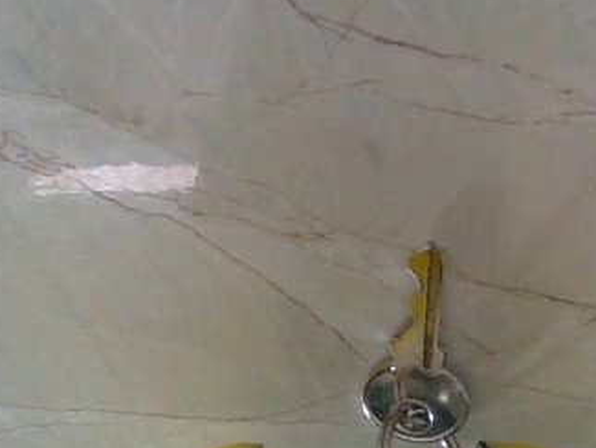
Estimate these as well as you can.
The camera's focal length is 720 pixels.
### i need the depth for the small metal key seen at column 424, row 313
a) 28.9 cm b) 15.9 cm c) 52.4 cm d) 8.8 cm
d

### For this image, is the spot at column 413, row 145 less than 3.5 cm away from the camera?
a) Yes b) No
b

### In this picture, how far from the camera is the spot at column 48, row 41?
a) 3.0 cm b) 4.9 cm c) 8.0 cm
c

